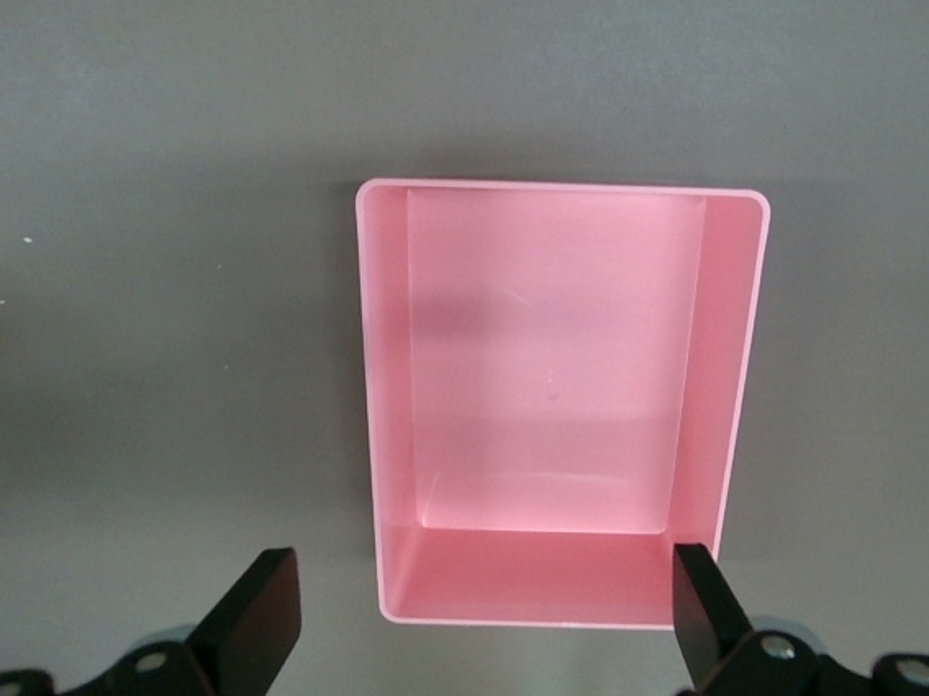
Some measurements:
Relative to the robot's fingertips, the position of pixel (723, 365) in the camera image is higher.
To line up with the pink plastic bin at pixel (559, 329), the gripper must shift right.
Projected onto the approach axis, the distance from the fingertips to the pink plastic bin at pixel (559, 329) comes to 0.335 metres.
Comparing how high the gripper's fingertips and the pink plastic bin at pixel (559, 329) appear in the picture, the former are lower.
